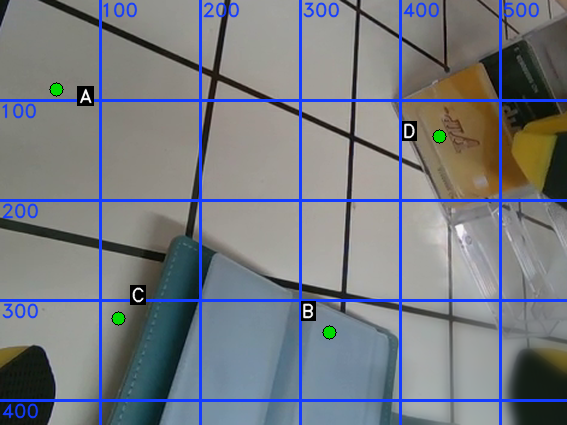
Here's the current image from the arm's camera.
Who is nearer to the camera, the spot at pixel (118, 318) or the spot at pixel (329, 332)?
Should be the spot at pixel (118, 318).
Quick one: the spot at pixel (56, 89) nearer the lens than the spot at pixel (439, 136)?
yes
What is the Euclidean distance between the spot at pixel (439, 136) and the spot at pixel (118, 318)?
Approximately 24.4 cm.
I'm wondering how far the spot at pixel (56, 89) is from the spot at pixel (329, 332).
About 17.3 cm, straight-line.
